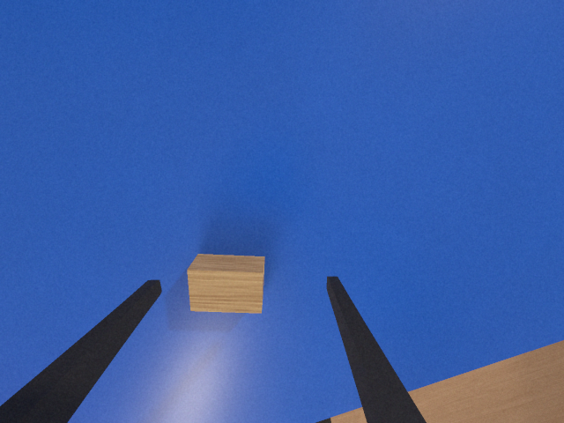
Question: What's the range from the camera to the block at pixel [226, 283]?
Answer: 16.0 cm.

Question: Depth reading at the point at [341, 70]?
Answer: 13.9 cm.

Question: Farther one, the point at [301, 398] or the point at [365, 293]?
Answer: The point at [301, 398].

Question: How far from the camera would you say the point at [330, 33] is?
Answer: 13.3 cm.

